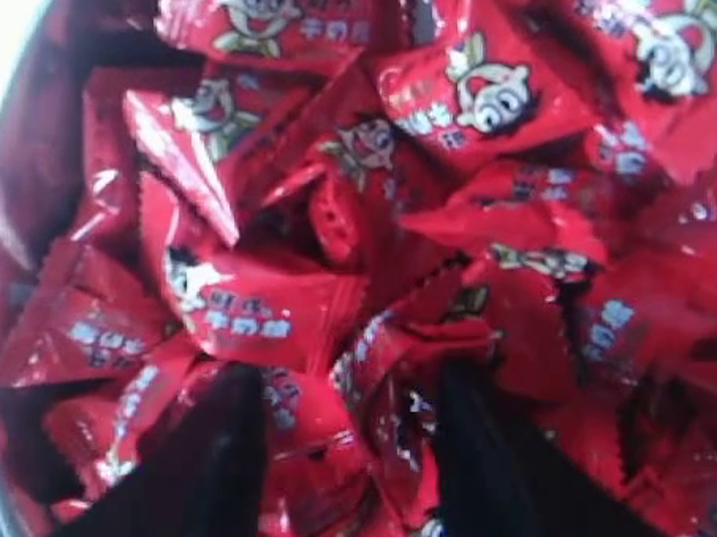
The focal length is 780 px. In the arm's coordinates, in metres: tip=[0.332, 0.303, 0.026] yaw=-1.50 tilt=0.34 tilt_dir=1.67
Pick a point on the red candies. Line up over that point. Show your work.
Red candies: at (486, 89)
Spot straight below the gripper: (368, 394)
Gap right in the picture ≈ 0.014 m
Gap up in the picture ≈ 0.049 m
Picture right, in the arm's axes = (cos(yaw), sin(yaw)) = (cos(-1.50), sin(-1.50)) = (0.071, -0.997)
Picture up, in the arm's axes = (-sin(yaw), cos(yaw)) = (0.997, 0.071)
Move = gap right * picture right + gap up * picture up = 0.014 * (0.071, -0.997) + 0.049 * (0.997, 0.071) = (0.050, -0.010) m
Goal = tip + move = (0.332, 0.303) + (0.050, -0.010) = (0.382, 0.293) m
Length of the move = sqrt(0.050^2 + (-0.010)^2) = 0.051 m
Lined up already (within 0.02 m)? 0.051 >= 0.02, so no
